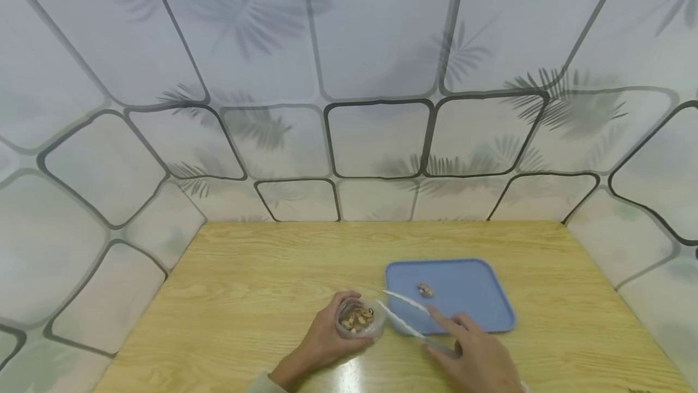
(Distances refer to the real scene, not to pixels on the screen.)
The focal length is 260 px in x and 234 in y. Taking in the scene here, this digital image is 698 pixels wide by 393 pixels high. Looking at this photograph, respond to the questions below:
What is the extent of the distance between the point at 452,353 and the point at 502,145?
417mm

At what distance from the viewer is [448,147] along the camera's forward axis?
1.708 feet

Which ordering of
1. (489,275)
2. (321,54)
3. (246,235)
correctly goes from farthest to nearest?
(246,235) → (489,275) → (321,54)

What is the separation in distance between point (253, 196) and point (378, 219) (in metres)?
0.340

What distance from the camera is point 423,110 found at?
0.457 metres

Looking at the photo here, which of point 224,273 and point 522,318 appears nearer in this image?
point 522,318

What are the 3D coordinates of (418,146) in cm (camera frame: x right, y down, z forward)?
(13.9, -10.7, 51.5)

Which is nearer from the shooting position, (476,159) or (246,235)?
(476,159)

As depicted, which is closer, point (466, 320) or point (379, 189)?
point (466, 320)

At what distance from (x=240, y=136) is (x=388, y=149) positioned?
0.290 metres

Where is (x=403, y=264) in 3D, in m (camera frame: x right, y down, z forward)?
(0.128, 0.177, 0.606)

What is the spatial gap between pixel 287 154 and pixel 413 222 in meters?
0.392

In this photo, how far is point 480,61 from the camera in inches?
15.61

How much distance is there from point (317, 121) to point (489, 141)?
33.4 centimetres

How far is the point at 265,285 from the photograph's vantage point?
59.6 cm

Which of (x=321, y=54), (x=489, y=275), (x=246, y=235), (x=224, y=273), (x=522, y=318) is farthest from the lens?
(x=246, y=235)

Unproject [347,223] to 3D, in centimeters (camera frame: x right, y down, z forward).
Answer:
(-0.1, 8.4, 72.8)

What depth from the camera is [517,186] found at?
0.602m

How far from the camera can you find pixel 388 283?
57.4 cm

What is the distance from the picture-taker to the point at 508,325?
19.22 inches

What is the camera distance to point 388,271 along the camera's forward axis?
1.961ft

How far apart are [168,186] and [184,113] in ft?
0.715

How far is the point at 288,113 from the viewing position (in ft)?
1.550
